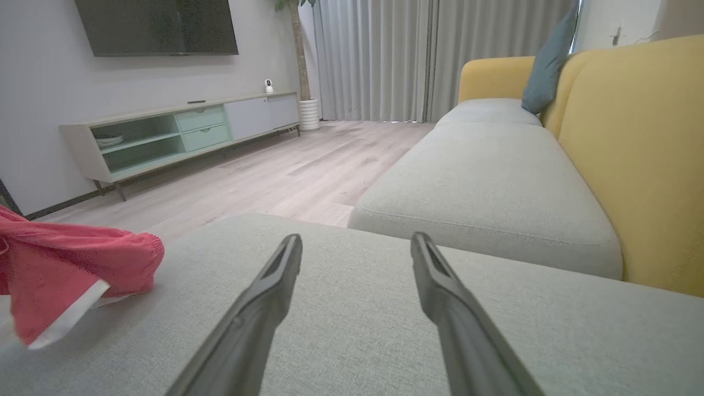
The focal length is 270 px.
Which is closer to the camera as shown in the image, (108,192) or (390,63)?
(108,192)

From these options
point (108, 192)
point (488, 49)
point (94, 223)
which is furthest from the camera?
point (488, 49)

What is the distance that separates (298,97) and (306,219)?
8.407 feet

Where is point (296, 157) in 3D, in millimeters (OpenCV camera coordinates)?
(-505, -564, 2425)

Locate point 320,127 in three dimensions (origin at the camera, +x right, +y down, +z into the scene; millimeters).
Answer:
(-443, -1267, 3719)

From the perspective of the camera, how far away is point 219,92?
260.5 cm

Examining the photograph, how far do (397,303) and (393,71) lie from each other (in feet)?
12.48

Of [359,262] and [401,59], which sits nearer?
[359,262]

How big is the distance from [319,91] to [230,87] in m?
1.61

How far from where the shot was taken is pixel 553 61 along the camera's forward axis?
1366 mm

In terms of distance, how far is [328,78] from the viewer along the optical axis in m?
3.92

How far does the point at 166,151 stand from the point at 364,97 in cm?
267.1

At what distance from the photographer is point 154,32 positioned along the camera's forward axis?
6.333 ft

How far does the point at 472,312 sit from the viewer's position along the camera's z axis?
0.07m

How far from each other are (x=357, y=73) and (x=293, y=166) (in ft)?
7.47

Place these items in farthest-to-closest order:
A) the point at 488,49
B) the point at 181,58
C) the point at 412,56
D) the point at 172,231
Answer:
the point at 412,56 → the point at 488,49 → the point at 181,58 → the point at 172,231

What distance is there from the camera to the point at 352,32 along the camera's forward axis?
350.8 cm

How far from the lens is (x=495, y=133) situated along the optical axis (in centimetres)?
114.6

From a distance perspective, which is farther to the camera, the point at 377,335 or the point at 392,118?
the point at 392,118

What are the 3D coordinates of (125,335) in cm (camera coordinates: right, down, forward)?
(-27.3, 13.8, 31.5)

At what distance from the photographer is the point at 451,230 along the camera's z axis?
0.57 m

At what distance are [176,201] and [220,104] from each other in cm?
101.5

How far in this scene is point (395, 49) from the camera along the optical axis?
3.37 metres
